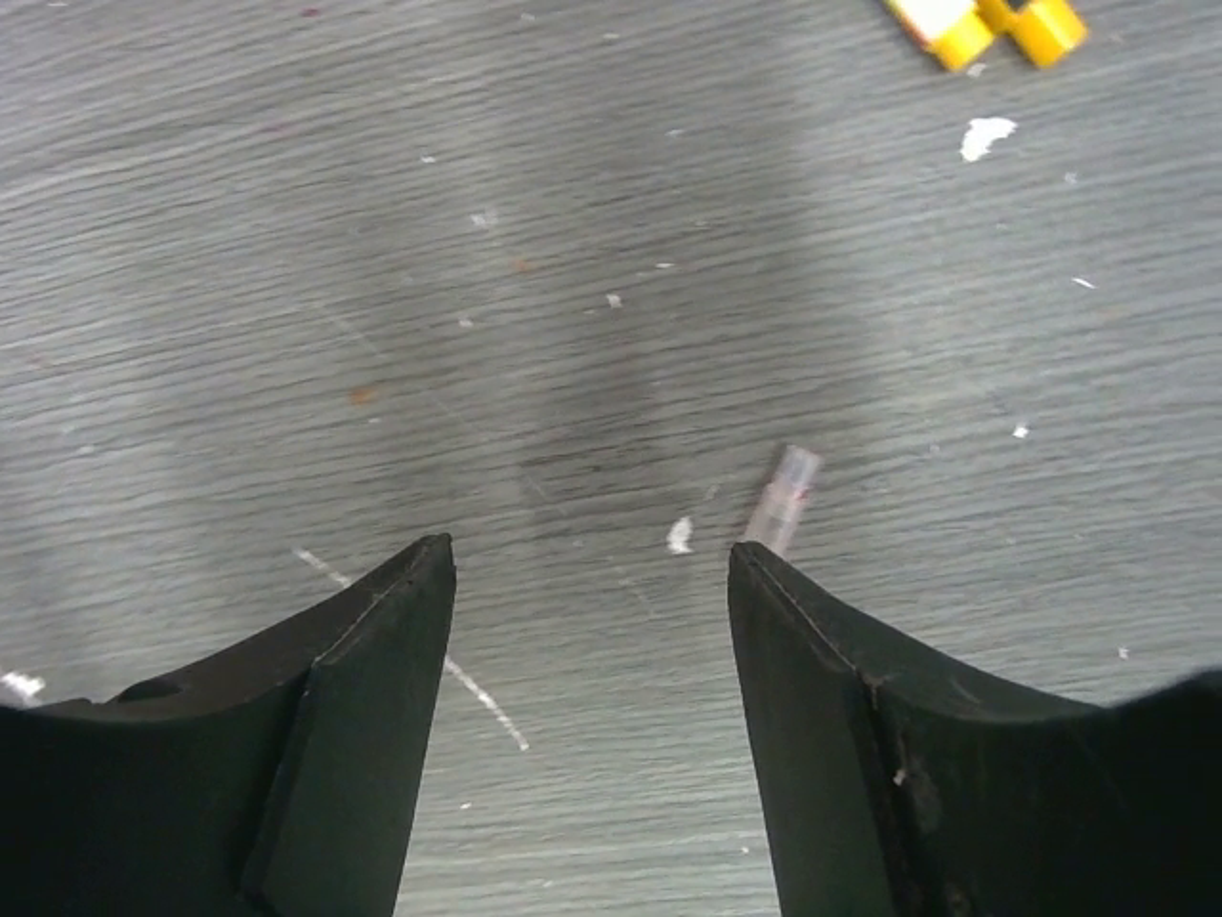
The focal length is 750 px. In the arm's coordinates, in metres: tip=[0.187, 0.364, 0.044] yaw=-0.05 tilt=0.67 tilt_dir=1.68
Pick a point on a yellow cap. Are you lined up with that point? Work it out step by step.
Yellow cap: at (969, 37)
Spot straight below the gripper: (608, 514)
Error right in the image ≈ 0.069 m
Error up in the image ≈ 0.099 m
Image right, in the arm's axes = (cos(yaw), sin(yaw)) = (cos(-0.05), sin(-0.05)) = (0.999, -0.050)
Image up, in the arm's axes = (-sin(yaw), cos(yaw)) = (0.050, 0.999)
Move = error right × image right + error up × image up = 0.069 × (0.999, -0.050) + 0.099 × (0.050, 0.999) = (0.074, 0.095) m
New position = tip + move = (0.187, 0.364) + (0.074, 0.095) = (0.261, 0.459) m
Distance to move = √(0.074² + 0.095²) = 0.120 m
Lined up (within 0.02 m)? 0.120 ≥ 0.02, so no
